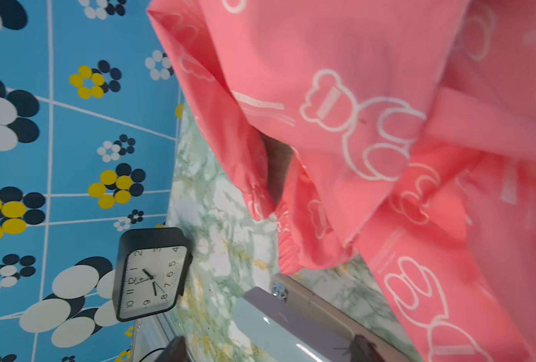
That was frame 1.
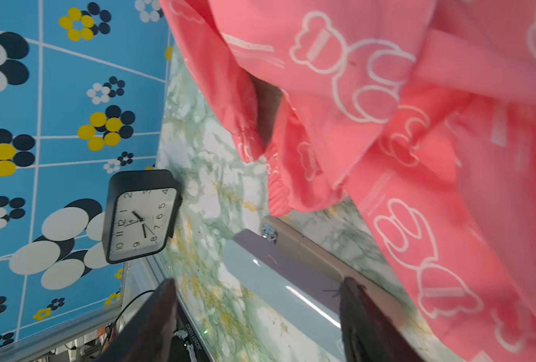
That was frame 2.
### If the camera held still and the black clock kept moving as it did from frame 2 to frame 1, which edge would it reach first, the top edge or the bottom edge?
The bottom edge

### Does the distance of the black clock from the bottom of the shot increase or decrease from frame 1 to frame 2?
Increase

